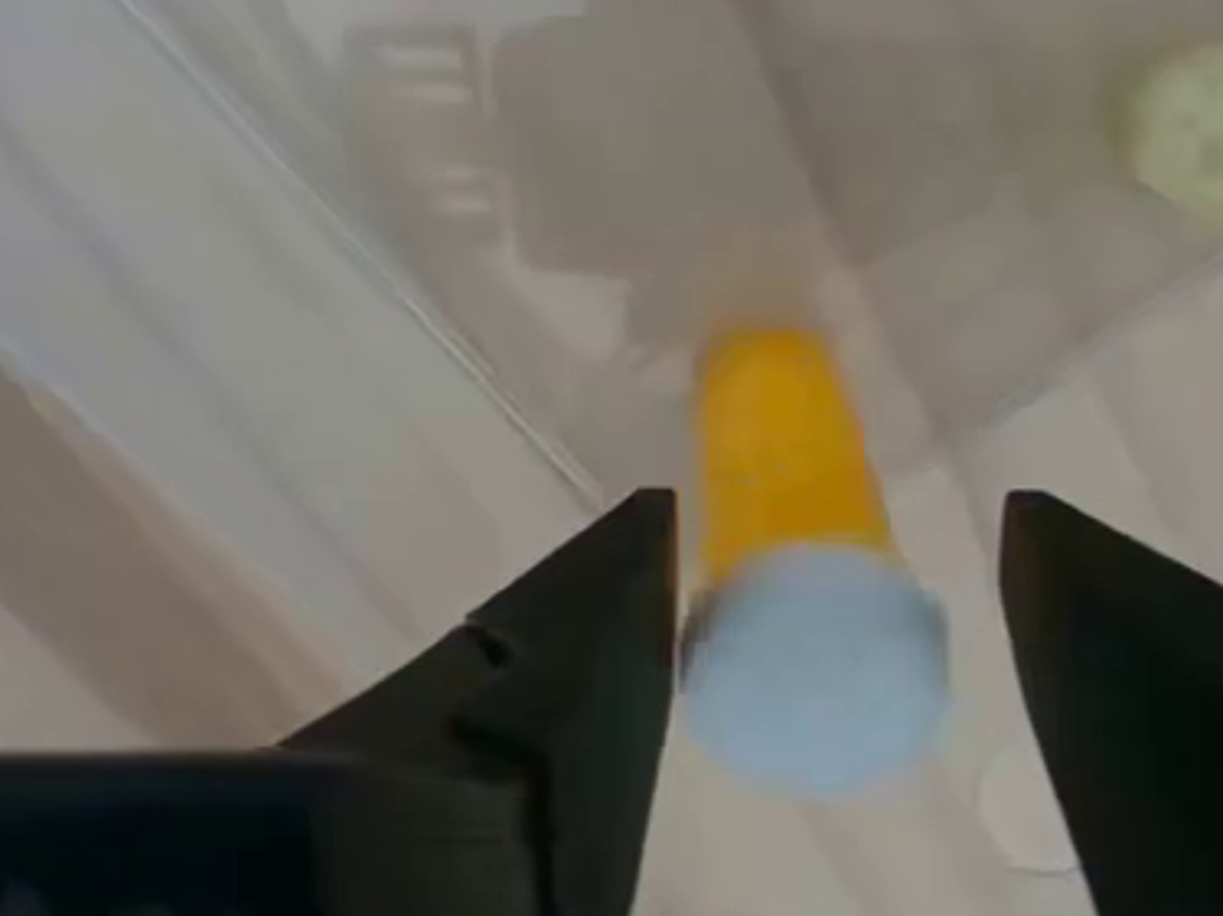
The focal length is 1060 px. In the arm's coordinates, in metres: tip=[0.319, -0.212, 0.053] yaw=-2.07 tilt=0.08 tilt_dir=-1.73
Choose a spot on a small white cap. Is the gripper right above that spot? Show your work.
Small white cap: pixel (813, 682)
Going straight down, the gripper lands at: (857, 531)
Error right in the image ≈ -0.005 m
Error up in the image ≈ -0.011 m
Image right, in the arm's axes = (cos(yaw), sin(yaw)) = (cos(-2.07), sin(-2.07)) = (-0.479, -0.878)
Image up, in the arm's axes = (-sin(yaw), cos(yaw)) = (0.878, -0.479)
Move = error right × image right + error up × image up = -0.005 × (-0.479, -0.878) + (-0.011) × (0.878, -0.479) = (-0.007, 0.010) m
New position = tip + move = (0.319, -0.212) + (-0.007, 0.010) = (0.312, -0.202) m
Distance to move = √((-0.007)² + 0.010²) = 0.012 m
Lined up (within 0.02 m)? 0.012 < 0.02, so yes
